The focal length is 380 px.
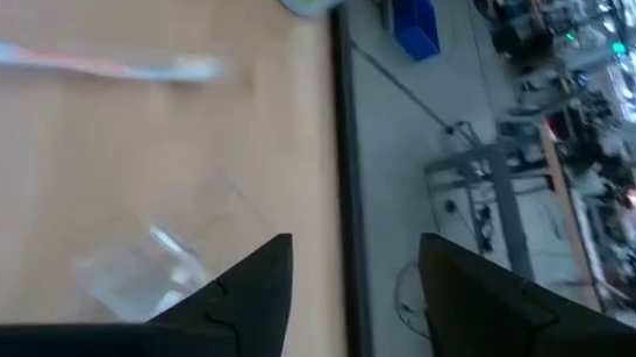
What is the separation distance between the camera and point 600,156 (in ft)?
7.179

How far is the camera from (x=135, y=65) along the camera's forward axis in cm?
25.2

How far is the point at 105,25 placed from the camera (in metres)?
0.243

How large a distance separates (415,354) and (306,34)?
6.538 feet

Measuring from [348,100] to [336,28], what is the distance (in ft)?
0.336

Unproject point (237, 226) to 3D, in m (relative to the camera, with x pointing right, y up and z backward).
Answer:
(-0.060, -0.036, -0.284)

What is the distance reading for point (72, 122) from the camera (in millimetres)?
213

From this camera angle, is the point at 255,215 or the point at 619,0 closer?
the point at 255,215

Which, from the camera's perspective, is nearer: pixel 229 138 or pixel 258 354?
pixel 258 354

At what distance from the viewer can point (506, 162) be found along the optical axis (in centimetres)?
246.2

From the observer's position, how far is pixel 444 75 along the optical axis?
3.602 metres

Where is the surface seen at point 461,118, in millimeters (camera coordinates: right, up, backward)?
(1388, 585, -3647)

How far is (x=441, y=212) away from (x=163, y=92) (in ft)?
8.678

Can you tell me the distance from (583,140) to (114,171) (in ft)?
8.825

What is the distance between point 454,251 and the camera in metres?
0.089

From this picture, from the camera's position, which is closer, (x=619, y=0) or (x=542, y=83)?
(x=619, y=0)

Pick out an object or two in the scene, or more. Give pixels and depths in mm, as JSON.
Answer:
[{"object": "cup", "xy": [166, 263], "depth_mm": 233}]

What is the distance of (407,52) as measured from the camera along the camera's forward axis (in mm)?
2992
